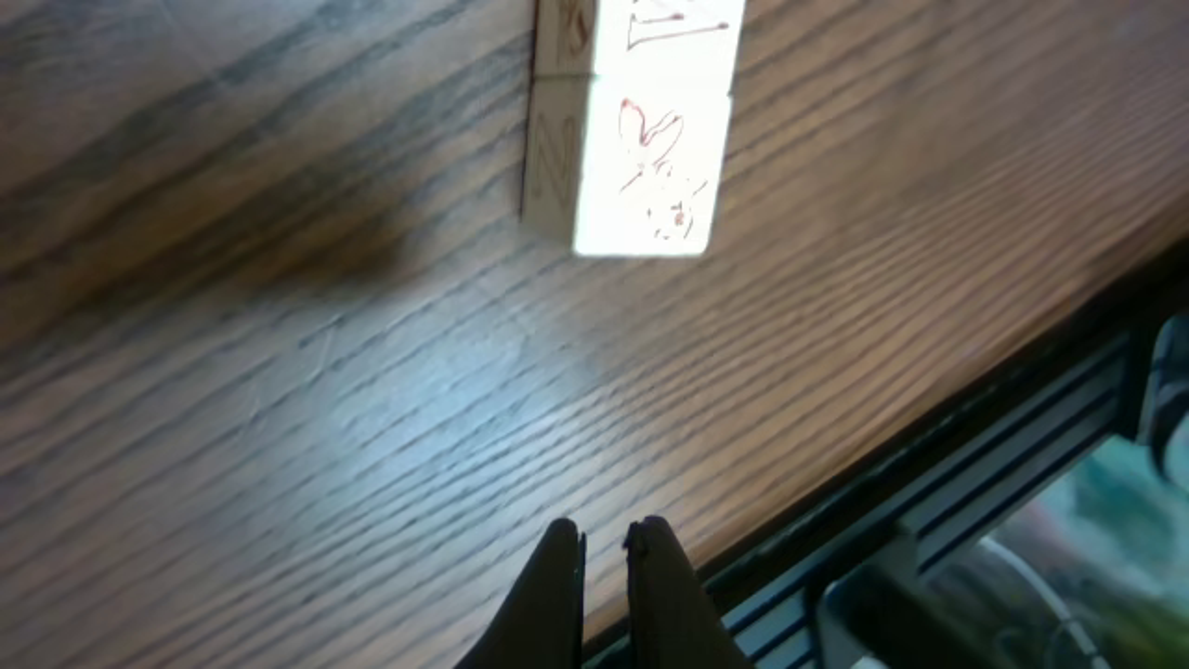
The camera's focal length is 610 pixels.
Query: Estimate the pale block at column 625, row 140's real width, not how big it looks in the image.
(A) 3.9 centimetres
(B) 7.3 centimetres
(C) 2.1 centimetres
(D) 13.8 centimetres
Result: A
